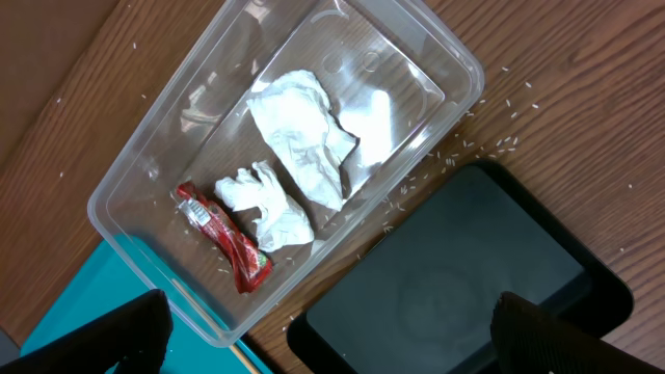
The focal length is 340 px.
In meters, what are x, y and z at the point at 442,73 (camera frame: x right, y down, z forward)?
(0.097, -0.096, 0.288)

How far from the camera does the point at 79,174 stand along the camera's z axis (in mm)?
427

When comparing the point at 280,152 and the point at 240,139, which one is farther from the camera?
the point at 240,139

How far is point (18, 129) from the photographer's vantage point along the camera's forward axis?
42.5 centimetres

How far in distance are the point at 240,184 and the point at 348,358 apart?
227 mm

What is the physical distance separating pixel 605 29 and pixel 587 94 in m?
0.054

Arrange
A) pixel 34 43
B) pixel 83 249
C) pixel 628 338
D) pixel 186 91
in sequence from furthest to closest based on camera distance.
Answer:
pixel 83 249, pixel 34 43, pixel 628 338, pixel 186 91

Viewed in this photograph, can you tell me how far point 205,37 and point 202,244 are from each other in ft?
0.789

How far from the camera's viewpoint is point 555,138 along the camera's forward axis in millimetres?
305

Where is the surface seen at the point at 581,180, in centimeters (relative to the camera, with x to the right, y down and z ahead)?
(23.0, -0.5, 30.5)

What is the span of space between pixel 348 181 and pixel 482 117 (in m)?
0.142

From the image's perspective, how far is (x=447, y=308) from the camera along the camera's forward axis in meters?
0.342

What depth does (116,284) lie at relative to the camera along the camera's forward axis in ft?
1.420

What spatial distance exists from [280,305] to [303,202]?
130mm

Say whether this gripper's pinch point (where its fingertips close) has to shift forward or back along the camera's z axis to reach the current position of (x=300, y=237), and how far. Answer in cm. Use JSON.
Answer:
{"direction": "forward", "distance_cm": 25.2}

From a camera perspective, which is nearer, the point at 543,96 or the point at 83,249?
the point at 543,96

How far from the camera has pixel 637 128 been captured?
0.952ft

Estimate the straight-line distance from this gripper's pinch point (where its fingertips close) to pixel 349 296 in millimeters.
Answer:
284

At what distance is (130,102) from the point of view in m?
0.396

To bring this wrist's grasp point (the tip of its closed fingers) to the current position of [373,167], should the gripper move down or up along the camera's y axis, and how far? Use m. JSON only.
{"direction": "up", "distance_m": 0.053}

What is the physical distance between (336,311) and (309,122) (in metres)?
0.206

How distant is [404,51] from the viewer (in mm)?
317

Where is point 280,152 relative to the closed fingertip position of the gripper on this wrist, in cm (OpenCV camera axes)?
(-4.8, -6.7, 23.4)

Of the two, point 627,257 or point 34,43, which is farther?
point 34,43

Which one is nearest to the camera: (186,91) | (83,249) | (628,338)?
(186,91)

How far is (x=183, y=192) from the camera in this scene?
0.342 m

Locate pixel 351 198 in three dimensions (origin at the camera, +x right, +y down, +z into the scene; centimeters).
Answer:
(2.3, 1.4, 35.4)
